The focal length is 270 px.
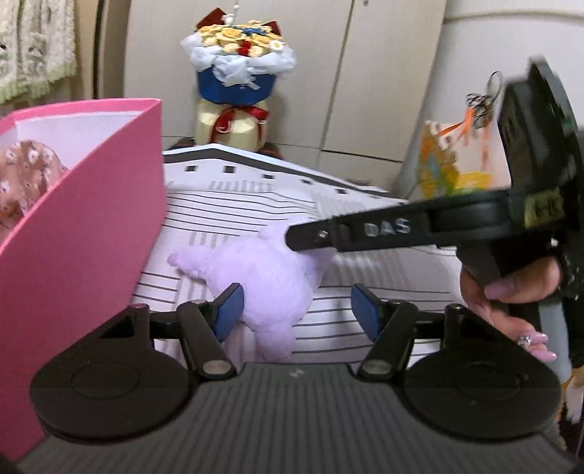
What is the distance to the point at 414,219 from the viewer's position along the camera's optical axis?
0.10 meters

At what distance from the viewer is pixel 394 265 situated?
0.26 m

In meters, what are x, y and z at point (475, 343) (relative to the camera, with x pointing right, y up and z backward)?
(0.053, -0.034, -0.061)

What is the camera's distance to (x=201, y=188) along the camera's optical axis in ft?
1.02

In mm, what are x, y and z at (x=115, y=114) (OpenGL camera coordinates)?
(-152, 94, -179)

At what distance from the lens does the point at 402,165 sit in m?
1.02

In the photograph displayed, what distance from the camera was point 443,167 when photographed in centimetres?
58.9

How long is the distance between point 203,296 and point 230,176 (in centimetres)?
19.5

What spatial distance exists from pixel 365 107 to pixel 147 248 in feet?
2.86

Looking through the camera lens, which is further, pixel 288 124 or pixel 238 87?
pixel 288 124

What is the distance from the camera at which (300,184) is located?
1.197ft

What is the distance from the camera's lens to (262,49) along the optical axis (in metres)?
0.51

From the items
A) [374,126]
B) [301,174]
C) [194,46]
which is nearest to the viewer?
[301,174]

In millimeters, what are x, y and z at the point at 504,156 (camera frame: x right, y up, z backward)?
(517, 171, -508)

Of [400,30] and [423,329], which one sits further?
[400,30]

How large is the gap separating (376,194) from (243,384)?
41.8cm

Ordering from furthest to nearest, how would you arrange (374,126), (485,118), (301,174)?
(374,126) → (485,118) → (301,174)

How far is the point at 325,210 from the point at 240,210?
0.10 meters

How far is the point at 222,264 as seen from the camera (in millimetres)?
168

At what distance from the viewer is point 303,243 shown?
6.20 inches

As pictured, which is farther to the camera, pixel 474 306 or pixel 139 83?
pixel 139 83

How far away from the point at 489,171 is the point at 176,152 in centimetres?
69.4

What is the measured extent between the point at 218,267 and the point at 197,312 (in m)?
0.08
